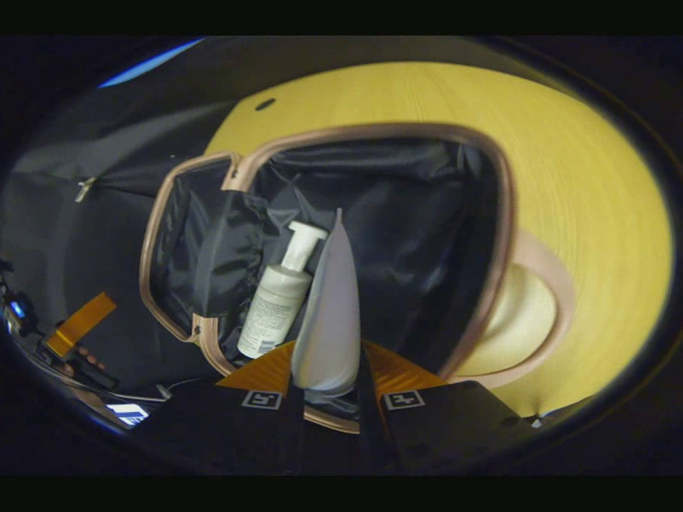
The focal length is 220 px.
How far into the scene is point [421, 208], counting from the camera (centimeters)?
The depth is 18.8 centimeters.
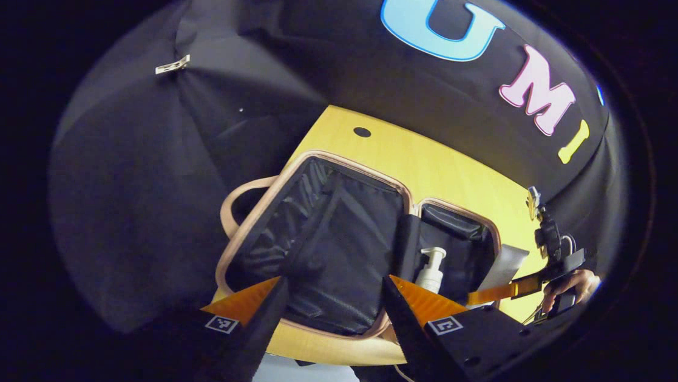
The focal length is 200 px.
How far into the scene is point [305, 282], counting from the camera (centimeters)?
The depth is 23.2 centimeters.
